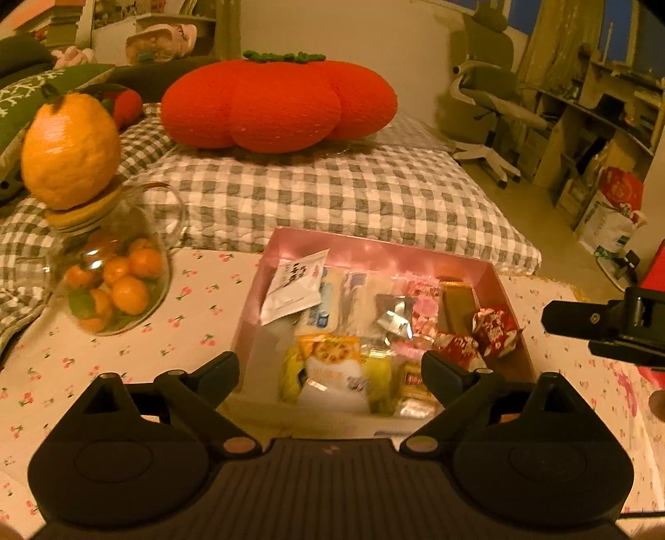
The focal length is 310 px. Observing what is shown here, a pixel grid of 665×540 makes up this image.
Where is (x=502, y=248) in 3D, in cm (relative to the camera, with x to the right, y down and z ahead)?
(24.4, -4.7, 38.7)

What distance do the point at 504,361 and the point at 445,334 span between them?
0.226ft

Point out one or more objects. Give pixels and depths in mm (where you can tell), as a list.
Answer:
- big red tomato-shaped plush cushion (278, 104): 300 mm
- shallow pink cardboard box (374, 254): 333 mm
- knitted orange fruit (70, 150)
- grey-and-white checked quilt (332, 195): 356 mm
- pale office chair (490, 100): 1269 mm

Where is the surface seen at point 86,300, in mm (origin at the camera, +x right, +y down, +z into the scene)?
(-226, 18, 221)

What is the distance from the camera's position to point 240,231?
34.4 cm

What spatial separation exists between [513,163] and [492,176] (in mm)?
541

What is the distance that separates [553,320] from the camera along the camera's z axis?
129 millimetres

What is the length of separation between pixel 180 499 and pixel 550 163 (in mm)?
2418

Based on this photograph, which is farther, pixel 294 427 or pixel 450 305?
pixel 450 305

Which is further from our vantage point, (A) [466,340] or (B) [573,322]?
(A) [466,340]

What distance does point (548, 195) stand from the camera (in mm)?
1690

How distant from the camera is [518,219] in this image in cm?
132.6

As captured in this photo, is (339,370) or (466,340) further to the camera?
(466,340)

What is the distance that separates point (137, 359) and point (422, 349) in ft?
0.842

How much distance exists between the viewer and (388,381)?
0.747 ft

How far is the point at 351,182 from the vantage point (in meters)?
0.370

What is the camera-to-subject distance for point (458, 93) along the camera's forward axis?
4.767ft

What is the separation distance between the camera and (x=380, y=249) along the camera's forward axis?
32.8 cm
